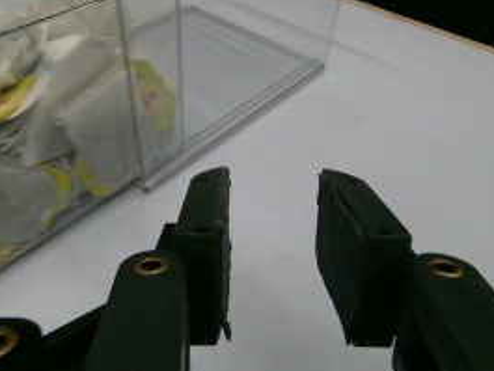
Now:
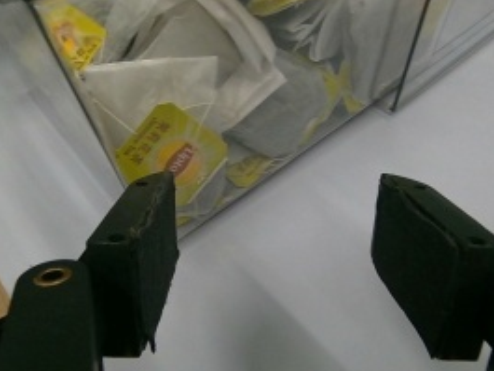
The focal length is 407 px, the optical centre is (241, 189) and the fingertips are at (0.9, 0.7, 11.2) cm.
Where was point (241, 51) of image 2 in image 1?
out of view
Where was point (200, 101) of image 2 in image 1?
out of view
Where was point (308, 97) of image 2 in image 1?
[33, 194]
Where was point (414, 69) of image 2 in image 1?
[162, 155]
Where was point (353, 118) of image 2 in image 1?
[105, 200]
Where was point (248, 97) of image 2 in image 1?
out of view
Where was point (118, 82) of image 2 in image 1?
out of view
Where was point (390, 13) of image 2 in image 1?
[108, 119]
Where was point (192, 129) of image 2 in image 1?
out of view
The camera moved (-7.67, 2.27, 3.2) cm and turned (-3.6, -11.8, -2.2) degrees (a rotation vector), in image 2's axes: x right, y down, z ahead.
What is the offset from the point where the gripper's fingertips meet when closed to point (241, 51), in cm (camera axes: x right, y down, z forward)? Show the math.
In image 1: out of view, so can't triangulate
Estimated depth ≈ 12.7 cm
Right of the camera = (x - centre x) · depth / focal length = (241 - 241) · 12.7 / 407 = 0.0 cm
Down from the camera = (y - centre y) · depth / focal length = (51 - 189) · 12.7 / 407 = -4.3 cm
From the fingertips = (right, down, depth) - fingertips = (0.0, -4.3, 12.7) - (0.9, 0.7, 11.2) = (-0.9, -5.0, 1.5) cm
Would closing now pinch that exact spot? no
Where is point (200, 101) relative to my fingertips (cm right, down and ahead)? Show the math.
In image 1: out of view, so can't triangulate
Estimated depth ≈ 12.8 cm
Right of the camera = (x - centre x) · depth / focal length = (200 - 241) · 12.8 / 407 = -1.3 cm
Down from the camera = (y - centre y) · depth / focal length = (101 - 189) · 12.8 / 407 = -2.8 cm
From the fingertips = (right, down, depth) - fingertips = (-1.3, -2.8, 12.8) - (0.9, 0.7, 11.2) = (-2.2, -3.5, 1.6) cm
Would closing now pinch that exact spot? no
